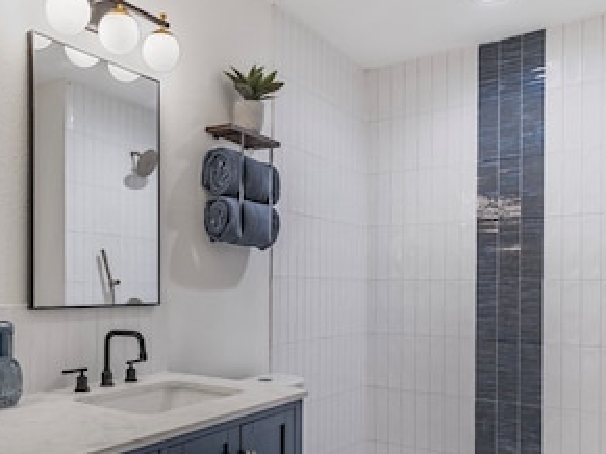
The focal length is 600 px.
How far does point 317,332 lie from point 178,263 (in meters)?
1.05

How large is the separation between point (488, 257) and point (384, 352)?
728 mm

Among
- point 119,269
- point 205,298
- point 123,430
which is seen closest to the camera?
point 123,430

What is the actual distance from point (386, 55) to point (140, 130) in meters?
1.80

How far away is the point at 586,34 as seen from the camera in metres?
3.06

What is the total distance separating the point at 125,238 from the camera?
185 cm

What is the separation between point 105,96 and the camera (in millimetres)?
1803

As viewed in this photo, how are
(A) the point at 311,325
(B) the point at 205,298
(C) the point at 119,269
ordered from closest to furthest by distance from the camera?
(C) the point at 119,269
(B) the point at 205,298
(A) the point at 311,325

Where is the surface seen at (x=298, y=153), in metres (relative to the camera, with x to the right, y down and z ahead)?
(-0.04, -0.33, 2.84)

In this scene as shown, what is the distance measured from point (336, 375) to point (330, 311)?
33 cm

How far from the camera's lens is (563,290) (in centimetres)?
298

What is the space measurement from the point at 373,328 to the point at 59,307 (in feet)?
6.96

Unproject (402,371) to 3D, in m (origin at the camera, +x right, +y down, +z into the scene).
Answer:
(0.52, 0.79, 3.29)

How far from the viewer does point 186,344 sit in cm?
205

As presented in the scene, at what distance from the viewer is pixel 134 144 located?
1905 mm

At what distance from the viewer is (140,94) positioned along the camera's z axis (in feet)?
6.36

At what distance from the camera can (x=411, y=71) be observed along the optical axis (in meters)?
3.46

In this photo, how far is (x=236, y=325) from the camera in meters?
2.30

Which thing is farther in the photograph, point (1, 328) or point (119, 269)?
point (119, 269)

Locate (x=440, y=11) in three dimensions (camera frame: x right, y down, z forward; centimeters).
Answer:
(57, -92, 290)

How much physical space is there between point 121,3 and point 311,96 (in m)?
1.30

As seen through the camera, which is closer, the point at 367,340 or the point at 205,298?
the point at 205,298

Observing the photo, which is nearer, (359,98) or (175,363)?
(175,363)
